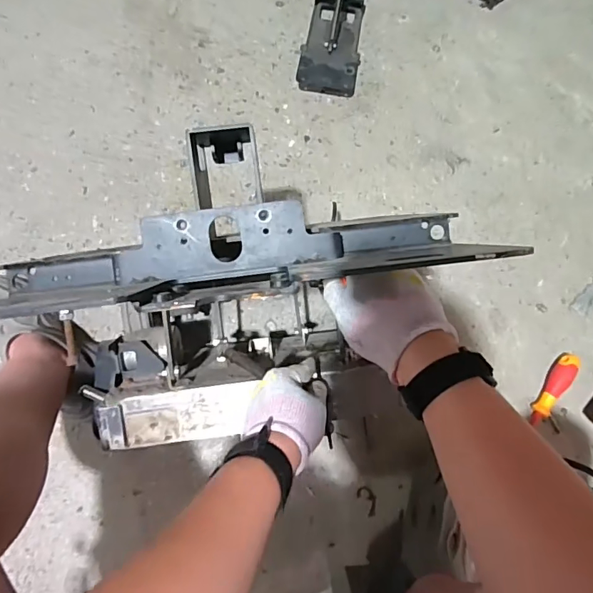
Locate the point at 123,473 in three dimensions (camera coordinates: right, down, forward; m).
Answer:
(-0.266, 0.269, 0.758)

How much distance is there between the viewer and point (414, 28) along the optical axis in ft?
2.962

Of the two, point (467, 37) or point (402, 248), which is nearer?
point (402, 248)

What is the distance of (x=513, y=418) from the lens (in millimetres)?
332

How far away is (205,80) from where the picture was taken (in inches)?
34.97

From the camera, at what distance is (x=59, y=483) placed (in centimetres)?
74.7

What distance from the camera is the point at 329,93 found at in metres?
0.880

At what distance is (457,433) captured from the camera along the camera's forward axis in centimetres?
33.8

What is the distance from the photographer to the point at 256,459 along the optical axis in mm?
402

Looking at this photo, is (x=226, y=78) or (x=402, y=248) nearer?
(x=402, y=248)

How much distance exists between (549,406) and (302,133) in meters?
0.630

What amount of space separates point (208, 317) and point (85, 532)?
1.185 feet

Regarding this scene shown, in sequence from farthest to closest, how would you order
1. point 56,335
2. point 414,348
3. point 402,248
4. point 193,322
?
point 193,322, point 56,335, point 402,248, point 414,348

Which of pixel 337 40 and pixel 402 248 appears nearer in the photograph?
pixel 402 248

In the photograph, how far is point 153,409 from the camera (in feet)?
1.857

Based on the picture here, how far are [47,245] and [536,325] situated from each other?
85.9 cm

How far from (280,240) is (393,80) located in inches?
26.18

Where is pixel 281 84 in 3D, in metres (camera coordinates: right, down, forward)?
(-0.029, -0.414, 0.887)

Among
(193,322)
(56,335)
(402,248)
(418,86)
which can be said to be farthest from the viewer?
(418,86)

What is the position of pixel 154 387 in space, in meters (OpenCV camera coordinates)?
(-0.169, 0.106, 0.578)

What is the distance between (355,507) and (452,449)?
1.541 ft

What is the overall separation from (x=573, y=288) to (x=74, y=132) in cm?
94.5

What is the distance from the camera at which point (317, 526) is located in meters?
0.754
